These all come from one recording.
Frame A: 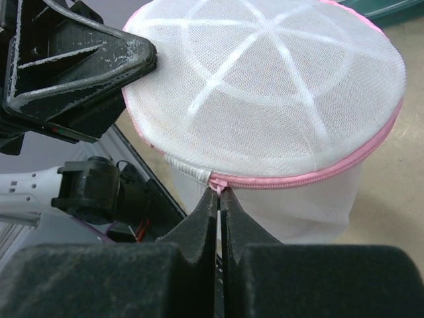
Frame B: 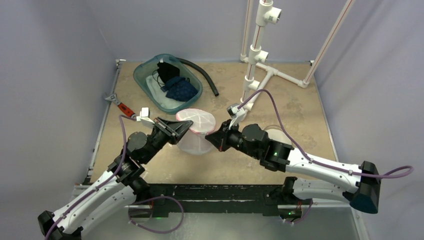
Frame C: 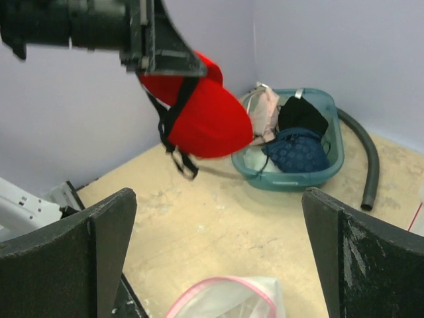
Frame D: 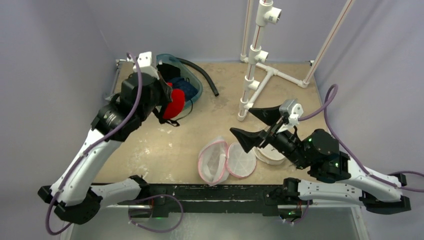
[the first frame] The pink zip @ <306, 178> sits 128 mm from the camera.
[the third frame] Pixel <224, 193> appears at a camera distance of 696 mm.
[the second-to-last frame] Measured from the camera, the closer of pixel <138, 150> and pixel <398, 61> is pixel <398, 61>.
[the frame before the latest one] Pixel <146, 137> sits 903 mm from the camera.
